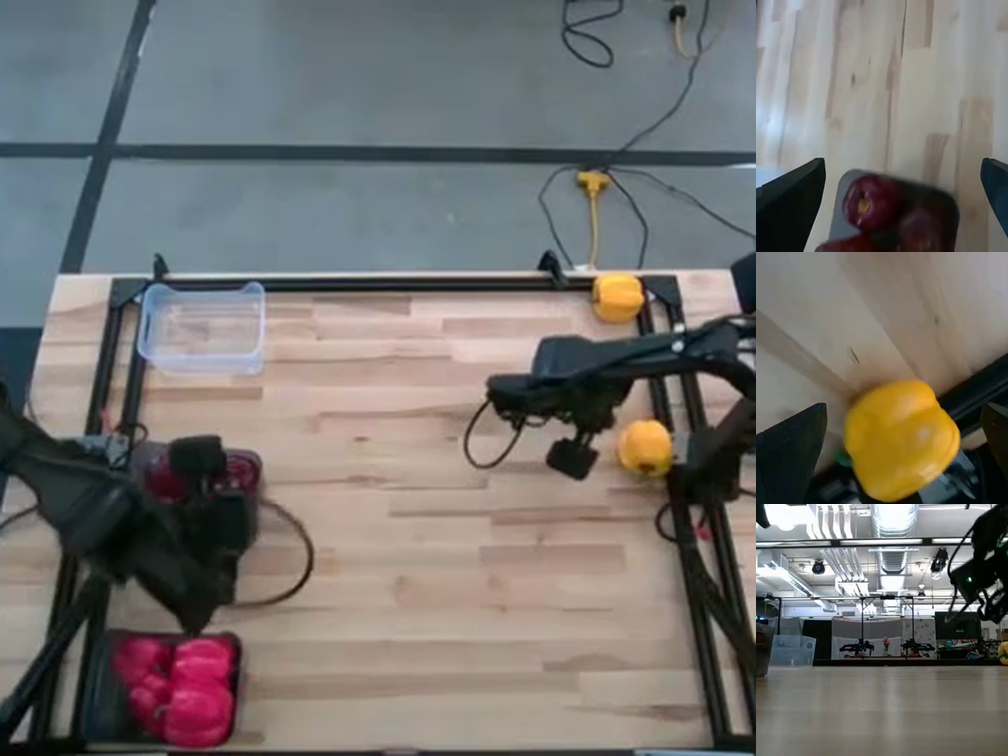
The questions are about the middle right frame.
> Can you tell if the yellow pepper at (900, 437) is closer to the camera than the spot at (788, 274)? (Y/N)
N.
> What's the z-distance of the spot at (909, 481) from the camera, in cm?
15 cm.
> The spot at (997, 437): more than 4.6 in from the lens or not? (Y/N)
N.
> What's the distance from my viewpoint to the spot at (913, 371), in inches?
7 in.
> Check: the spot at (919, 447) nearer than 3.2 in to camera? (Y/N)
N.
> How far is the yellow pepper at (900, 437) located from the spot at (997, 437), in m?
0.07 m.
